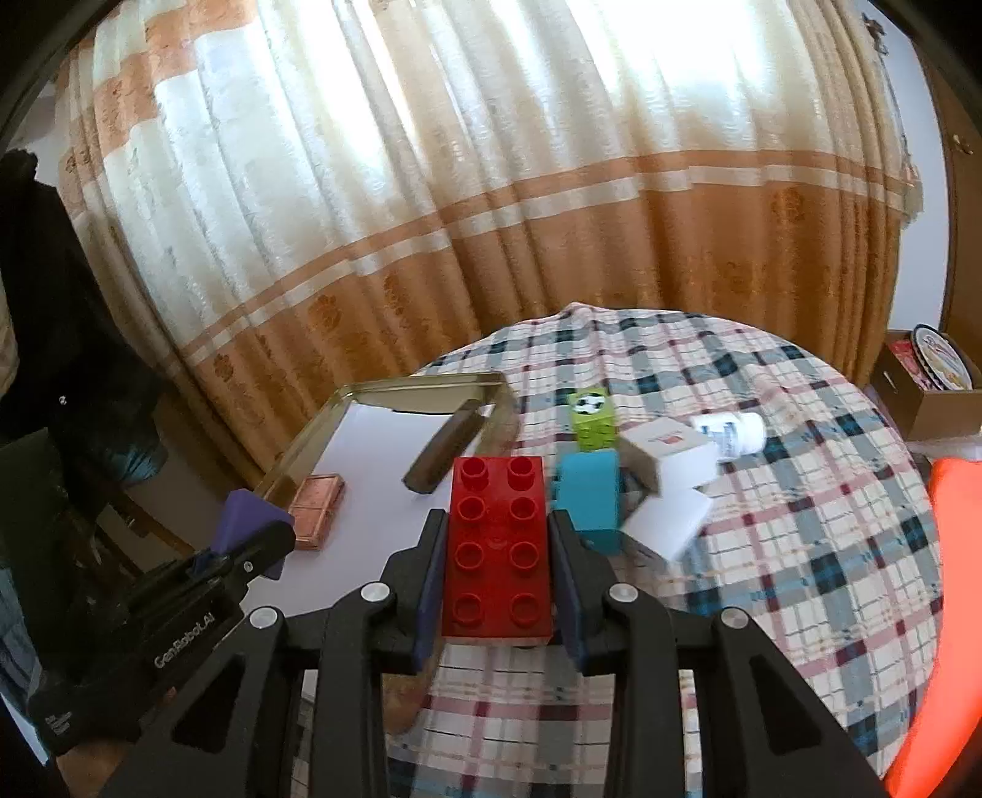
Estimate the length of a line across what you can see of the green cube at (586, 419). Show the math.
Actual size ≈ 3.3 cm
Opposite edges: (571, 422), (613, 415)
Apparent size = √((613 - 571)² + (422 - 415)²) = 43 px
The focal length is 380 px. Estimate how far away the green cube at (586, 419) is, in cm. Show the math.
Depth = focal length × actual size / apparent size = 380 × 3.3 / 43 = 29.2 cm
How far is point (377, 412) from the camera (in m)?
0.393
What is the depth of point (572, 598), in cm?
7.9
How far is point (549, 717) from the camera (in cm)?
15.0
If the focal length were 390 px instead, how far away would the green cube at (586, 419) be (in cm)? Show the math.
Depth = focal length × actual size / apparent size = 390 × 3.3 / 43 = 29.9 cm
